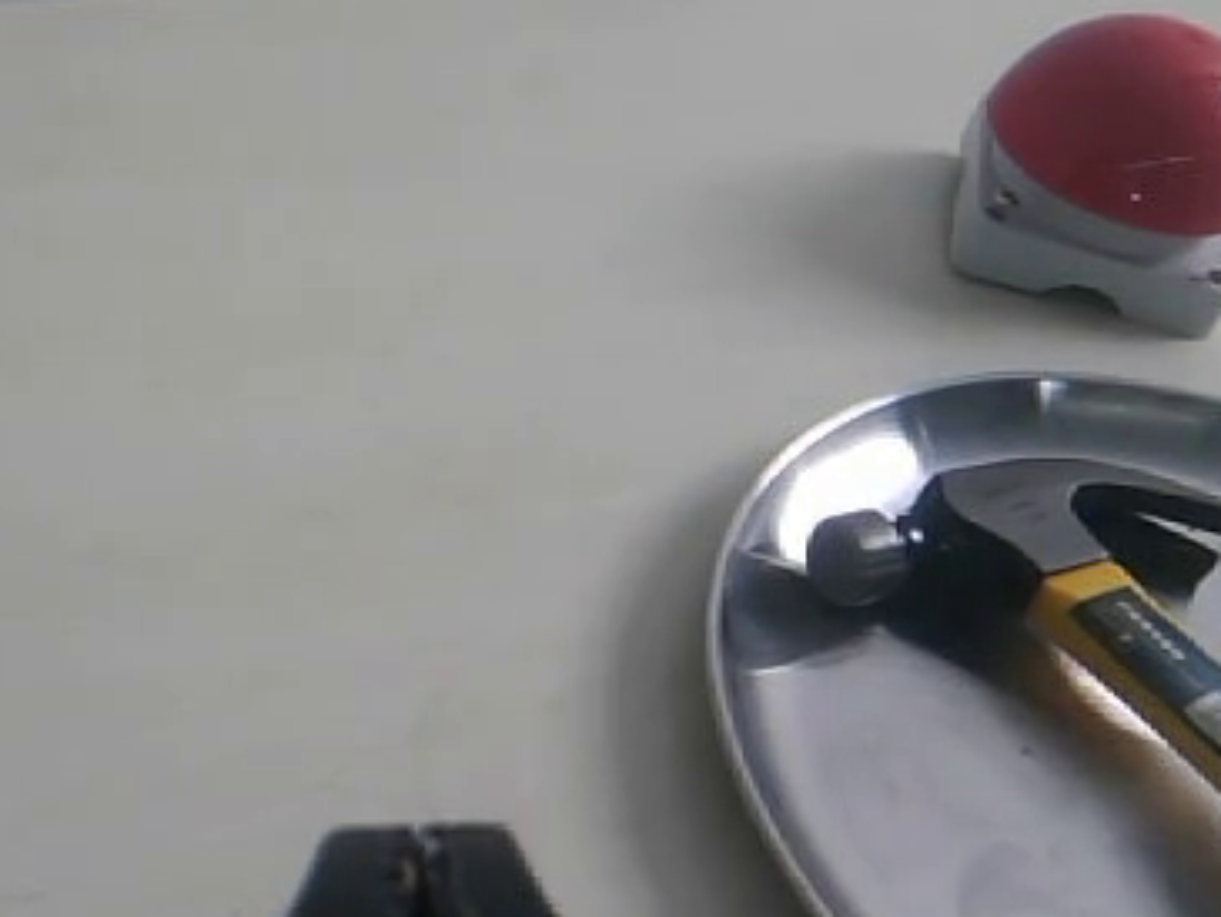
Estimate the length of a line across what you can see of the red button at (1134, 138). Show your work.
True size ~ 6.9 cm
Edge pixels: (1134, 15), (1134, 225)
Apparent size = 225 - 15 = 210 px
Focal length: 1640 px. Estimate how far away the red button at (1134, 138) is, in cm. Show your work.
Depth = focal length * true size / apparent size = 1640 * 6.9 / 210 = 53.9 cm
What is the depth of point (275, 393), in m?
0.45
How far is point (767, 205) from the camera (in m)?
0.56
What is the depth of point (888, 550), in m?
0.41
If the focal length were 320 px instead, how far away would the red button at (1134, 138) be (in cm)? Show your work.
Depth = focal length * true size / apparent size = 320 * 6.9 / 210 = 10.5 cm
